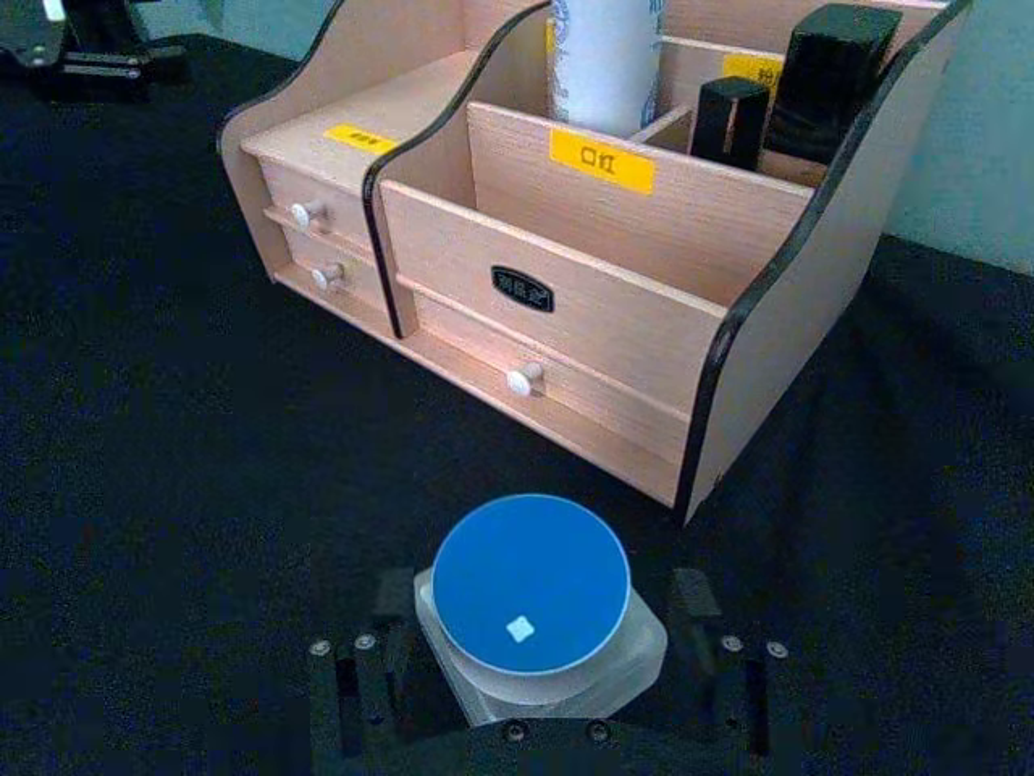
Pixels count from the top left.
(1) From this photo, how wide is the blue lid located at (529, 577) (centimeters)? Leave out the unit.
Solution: 5.2
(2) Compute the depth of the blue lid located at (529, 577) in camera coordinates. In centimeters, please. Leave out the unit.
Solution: 16.9
